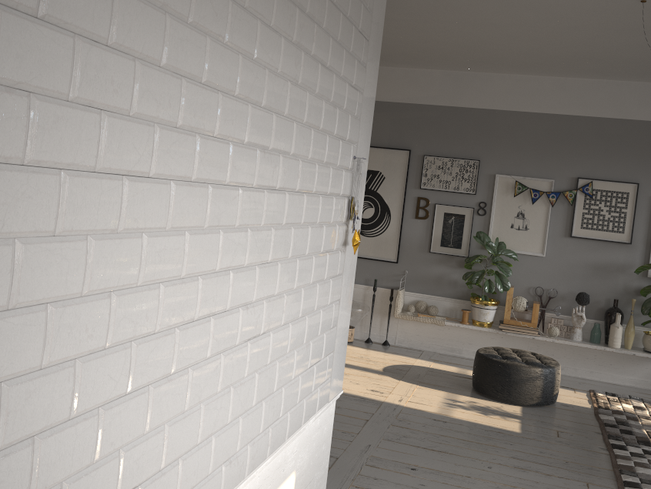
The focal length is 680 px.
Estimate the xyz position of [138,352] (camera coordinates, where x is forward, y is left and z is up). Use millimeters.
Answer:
(1532, 416, -238)

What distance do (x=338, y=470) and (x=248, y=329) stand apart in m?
2.10

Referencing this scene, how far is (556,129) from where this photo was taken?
6.87 meters

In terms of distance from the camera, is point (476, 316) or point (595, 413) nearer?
point (595, 413)

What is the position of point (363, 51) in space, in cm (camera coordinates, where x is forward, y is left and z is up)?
(300, -17, 86)

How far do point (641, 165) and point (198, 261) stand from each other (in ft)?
19.8

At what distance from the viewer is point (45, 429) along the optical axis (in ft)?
4.17

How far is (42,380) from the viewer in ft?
4.06

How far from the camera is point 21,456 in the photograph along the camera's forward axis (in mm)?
1215

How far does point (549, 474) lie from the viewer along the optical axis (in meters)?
4.22

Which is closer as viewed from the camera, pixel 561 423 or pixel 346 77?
pixel 346 77

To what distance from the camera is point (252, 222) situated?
2.05 meters

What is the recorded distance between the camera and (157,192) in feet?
4.97

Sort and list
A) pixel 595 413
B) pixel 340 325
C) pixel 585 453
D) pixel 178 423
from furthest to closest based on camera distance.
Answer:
pixel 595 413, pixel 585 453, pixel 340 325, pixel 178 423

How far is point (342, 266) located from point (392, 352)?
4134mm

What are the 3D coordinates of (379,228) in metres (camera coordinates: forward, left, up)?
(7.42, -0.59, 0.18)

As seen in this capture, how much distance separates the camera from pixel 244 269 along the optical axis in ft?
6.72

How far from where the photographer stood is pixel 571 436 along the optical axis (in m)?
5.01

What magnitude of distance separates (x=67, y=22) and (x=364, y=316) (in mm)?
6260

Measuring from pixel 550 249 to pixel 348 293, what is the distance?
425cm

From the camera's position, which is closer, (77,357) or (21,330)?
(21,330)

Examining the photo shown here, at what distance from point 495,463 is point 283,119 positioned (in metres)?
3.02

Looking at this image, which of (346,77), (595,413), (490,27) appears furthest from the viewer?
(595,413)
